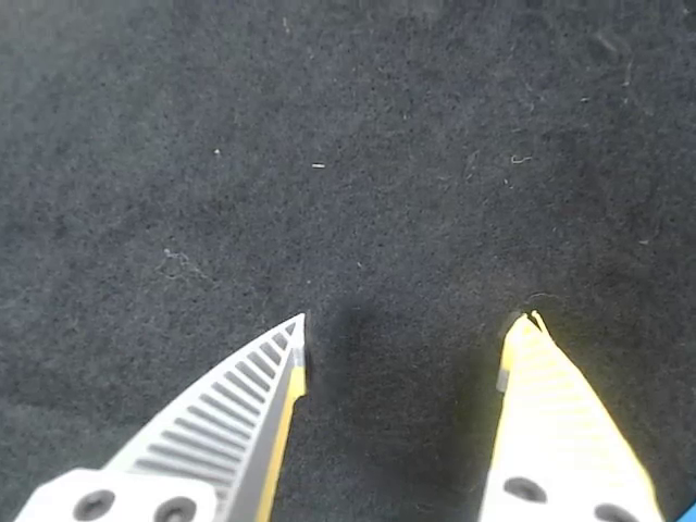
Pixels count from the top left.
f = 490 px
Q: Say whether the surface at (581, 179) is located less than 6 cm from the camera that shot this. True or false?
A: False.
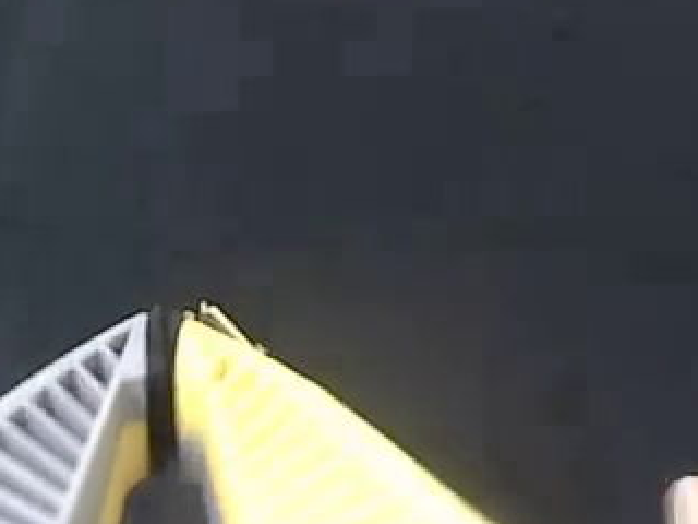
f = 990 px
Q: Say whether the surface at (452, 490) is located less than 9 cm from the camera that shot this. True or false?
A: False.
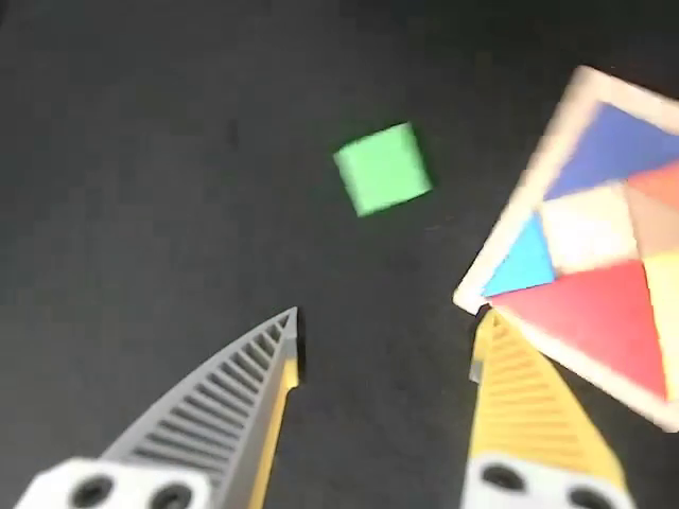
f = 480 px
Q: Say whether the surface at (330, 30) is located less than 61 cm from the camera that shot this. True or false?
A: True.
